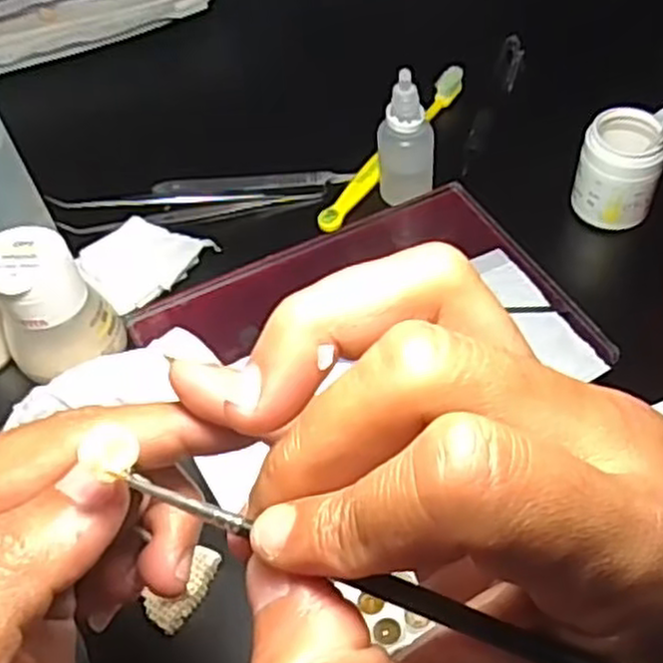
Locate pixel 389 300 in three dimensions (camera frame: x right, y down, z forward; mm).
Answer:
(12, -5, 146)

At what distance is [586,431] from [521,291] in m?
0.27

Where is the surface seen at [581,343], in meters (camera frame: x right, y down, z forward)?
(0.126, 0.007, 0.362)

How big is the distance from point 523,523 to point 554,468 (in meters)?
0.01

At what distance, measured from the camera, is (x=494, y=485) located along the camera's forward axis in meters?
0.11

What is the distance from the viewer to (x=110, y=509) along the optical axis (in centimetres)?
16.8

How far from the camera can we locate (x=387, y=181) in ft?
1.46

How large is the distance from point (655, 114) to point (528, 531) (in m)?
0.38

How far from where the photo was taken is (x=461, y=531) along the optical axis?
10.7 centimetres

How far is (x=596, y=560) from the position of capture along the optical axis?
112 millimetres

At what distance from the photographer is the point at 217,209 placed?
0.46 meters

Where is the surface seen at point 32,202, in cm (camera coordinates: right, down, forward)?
(-14.6, -6.0, 42.8)

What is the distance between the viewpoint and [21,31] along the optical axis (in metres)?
0.54

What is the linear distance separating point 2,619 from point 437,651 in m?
0.08

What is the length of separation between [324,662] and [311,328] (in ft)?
0.19

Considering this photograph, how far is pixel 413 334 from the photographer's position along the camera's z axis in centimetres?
13.5

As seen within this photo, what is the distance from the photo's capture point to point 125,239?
0.44 m

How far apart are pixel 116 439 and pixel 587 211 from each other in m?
0.34
